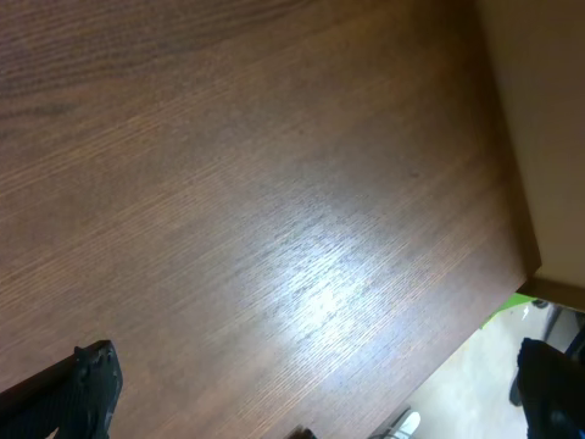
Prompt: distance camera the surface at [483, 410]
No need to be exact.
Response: 153 centimetres

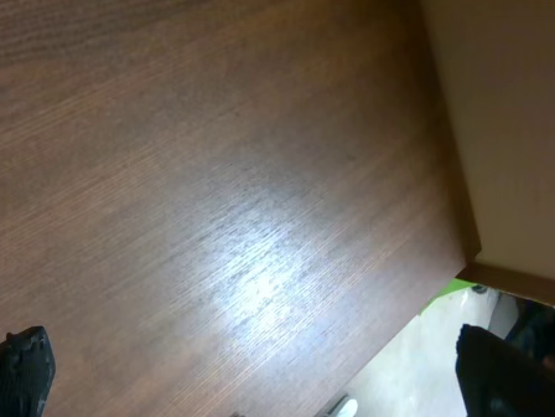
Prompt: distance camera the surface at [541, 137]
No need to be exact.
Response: 40 centimetres

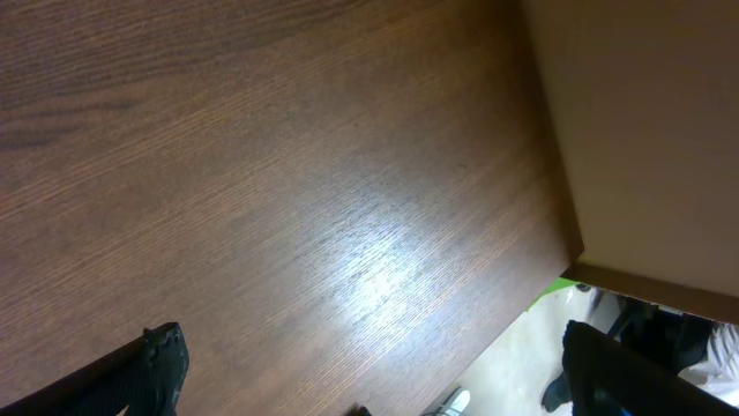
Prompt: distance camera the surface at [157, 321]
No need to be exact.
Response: 26 centimetres

